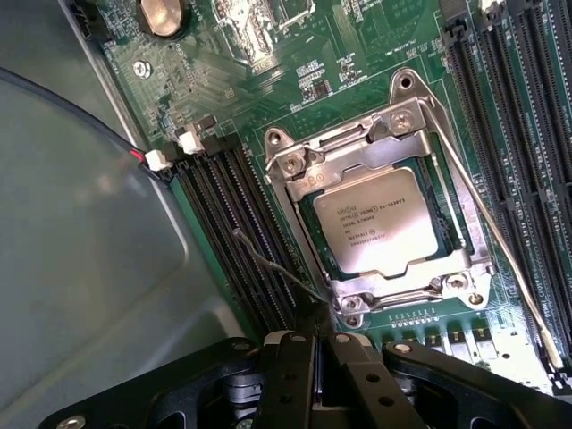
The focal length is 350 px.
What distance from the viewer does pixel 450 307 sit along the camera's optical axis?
0.511ft

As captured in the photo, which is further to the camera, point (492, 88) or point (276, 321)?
point (276, 321)

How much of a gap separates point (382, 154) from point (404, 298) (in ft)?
0.216

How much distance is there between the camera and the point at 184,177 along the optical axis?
16.9 centimetres

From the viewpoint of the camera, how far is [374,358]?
9.8 cm

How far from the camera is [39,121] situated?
0.131 m

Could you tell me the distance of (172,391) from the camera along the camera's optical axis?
8.3 cm

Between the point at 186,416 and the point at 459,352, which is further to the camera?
the point at 459,352

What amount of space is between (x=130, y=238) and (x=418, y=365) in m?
0.124

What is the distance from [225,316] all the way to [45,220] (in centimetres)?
10.5

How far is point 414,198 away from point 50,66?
15.6 centimetres

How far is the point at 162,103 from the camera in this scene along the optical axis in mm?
165

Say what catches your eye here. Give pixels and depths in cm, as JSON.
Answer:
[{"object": "cpu", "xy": [387, 222], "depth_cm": 14.3}]

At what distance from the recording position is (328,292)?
6.68 inches

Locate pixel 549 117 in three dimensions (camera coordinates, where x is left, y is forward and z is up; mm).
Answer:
(-90, 119, 34)

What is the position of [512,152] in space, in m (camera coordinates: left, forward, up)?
(-0.082, 0.126, 0.024)

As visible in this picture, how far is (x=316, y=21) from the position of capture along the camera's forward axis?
0.133 m

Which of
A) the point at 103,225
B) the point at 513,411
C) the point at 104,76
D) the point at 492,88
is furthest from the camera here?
the point at 104,76
